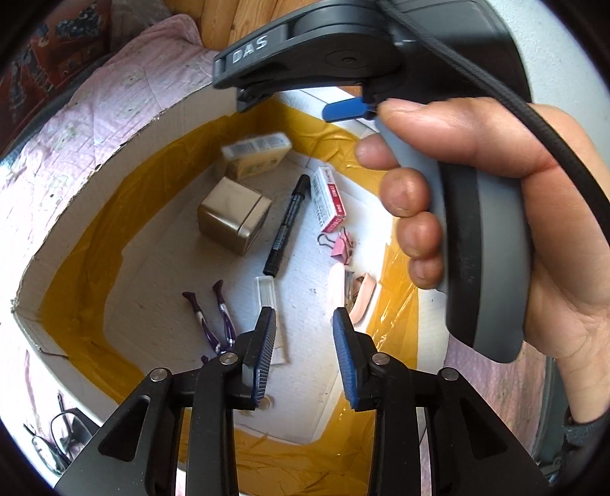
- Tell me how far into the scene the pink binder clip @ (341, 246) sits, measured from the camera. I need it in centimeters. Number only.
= 25.5
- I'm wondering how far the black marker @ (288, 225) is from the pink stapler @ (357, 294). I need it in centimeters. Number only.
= 9.9
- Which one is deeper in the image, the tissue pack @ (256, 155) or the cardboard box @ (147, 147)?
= tissue pack
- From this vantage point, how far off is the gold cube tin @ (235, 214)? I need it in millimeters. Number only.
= 189
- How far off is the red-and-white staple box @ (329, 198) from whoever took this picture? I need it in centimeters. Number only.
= 24.4
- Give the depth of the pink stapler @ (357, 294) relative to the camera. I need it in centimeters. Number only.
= 22.5
